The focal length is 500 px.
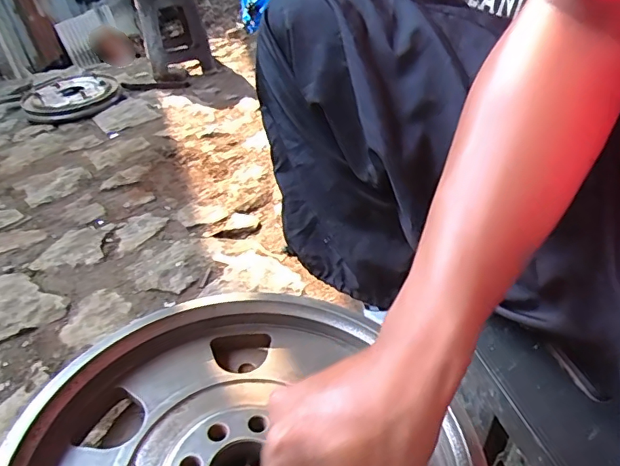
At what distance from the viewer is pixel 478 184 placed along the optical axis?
0.983 feet

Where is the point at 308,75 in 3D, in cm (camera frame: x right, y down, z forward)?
(-0.1, -14.3, 45.4)

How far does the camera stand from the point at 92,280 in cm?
92.6

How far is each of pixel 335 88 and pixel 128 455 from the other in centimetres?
33.9

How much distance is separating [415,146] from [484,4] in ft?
1.730

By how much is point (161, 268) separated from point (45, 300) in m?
0.203

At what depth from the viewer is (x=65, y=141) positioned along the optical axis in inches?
54.81

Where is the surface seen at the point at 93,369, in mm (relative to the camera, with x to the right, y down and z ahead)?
(-165, 104, 381)

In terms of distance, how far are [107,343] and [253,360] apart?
12.5cm

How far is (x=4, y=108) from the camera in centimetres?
159.3

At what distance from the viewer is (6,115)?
1.535 m

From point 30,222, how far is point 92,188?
0.162 m

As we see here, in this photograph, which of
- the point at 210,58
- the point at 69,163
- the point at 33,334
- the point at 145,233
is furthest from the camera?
the point at 210,58

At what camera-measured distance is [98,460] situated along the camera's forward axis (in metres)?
0.343

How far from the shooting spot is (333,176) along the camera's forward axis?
1.703 ft

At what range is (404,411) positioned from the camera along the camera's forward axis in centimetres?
26.1

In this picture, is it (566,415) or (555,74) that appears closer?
(555,74)

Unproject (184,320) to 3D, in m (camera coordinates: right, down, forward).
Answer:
(-0.108, 0.075, 0.430)

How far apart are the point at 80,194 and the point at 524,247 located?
1106 millimetres

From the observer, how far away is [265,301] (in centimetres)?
44.6

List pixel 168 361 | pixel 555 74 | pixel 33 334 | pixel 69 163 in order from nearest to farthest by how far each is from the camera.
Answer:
pixel 555 74
pixel 168 361
pixel 33 334
pixel 69 163

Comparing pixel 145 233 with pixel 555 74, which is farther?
pixel 145 233

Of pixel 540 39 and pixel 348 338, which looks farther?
pixel 348 338
